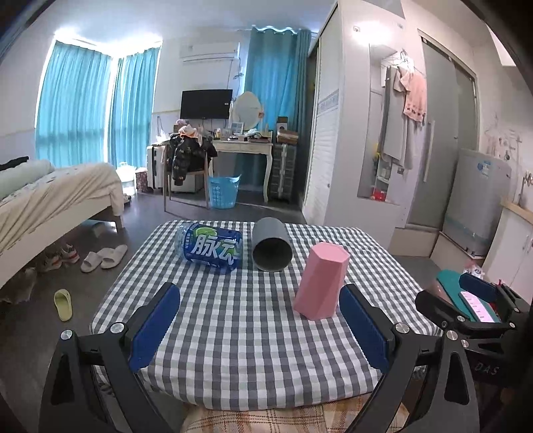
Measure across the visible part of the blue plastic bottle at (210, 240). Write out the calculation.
True size ≈ 6.4 cm
Endpoints: (205, 263), (213, 227)
Size in the image = sqrt((213 - 205)^2 + (263 - 227)^2) = 37 px
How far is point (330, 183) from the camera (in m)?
1.26
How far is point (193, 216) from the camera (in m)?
1.90
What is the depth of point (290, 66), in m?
2.12
